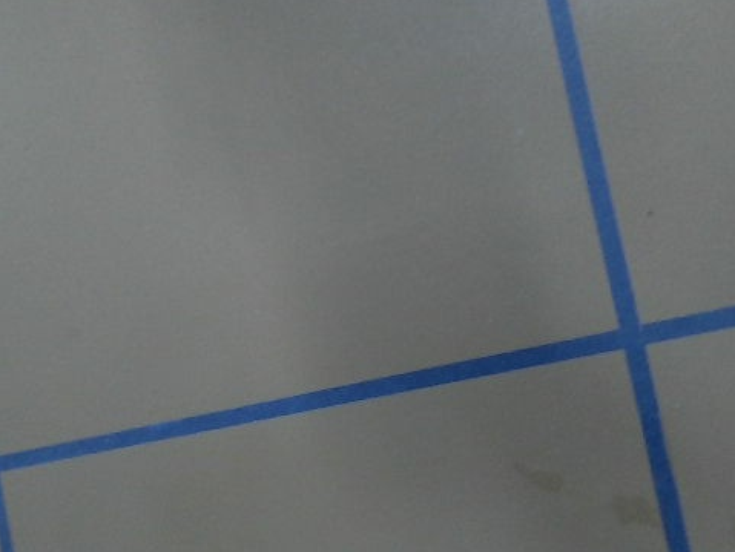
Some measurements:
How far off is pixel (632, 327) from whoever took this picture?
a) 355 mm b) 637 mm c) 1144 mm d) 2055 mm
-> a) 355 mm
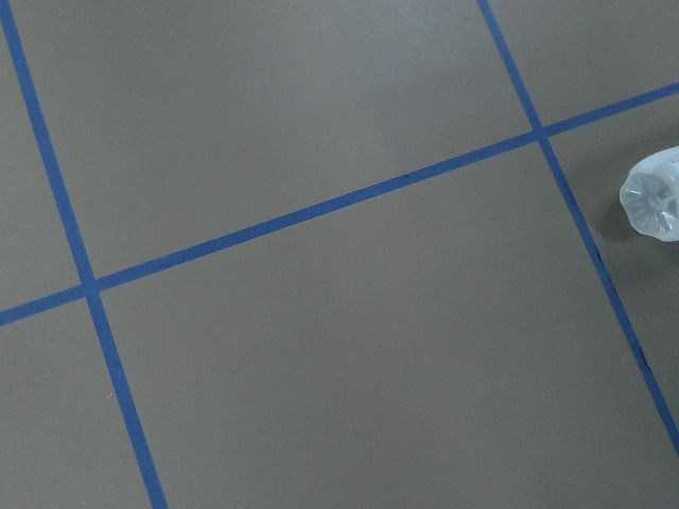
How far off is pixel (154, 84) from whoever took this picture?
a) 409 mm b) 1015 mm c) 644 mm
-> a) 409 mm
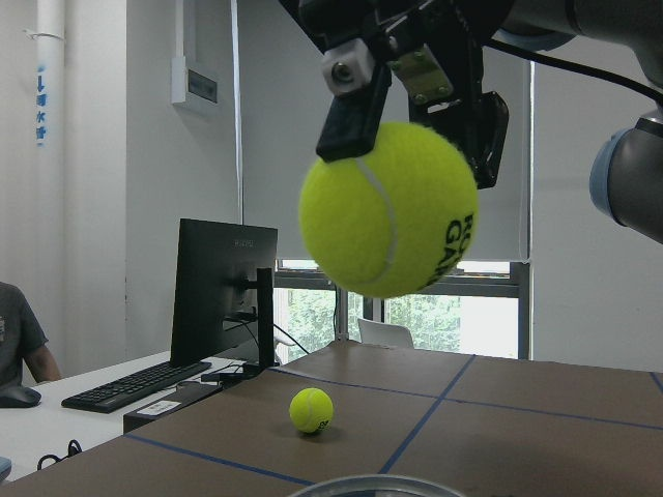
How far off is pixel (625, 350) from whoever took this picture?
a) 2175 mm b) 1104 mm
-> a) 2175 mm
